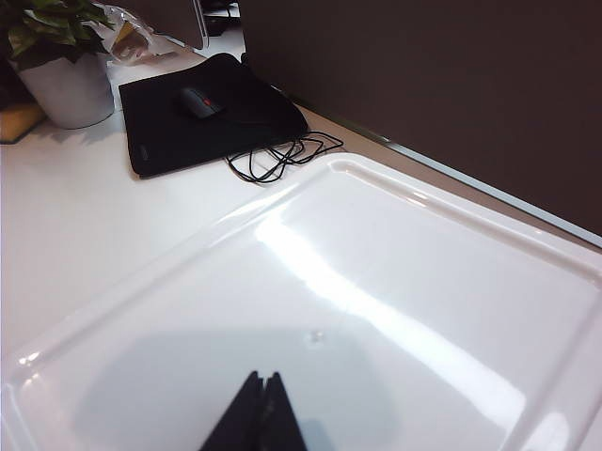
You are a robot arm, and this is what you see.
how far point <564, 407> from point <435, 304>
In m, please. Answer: Around 0.125 m
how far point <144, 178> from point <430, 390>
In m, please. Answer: Around 0.491 m
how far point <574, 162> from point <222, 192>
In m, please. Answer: Around 0.418 m
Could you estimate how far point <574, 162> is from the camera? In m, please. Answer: Around 0.423 m
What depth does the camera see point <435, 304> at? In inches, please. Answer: Around 15.9 in
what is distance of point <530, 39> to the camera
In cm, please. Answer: Around 39.4 cm
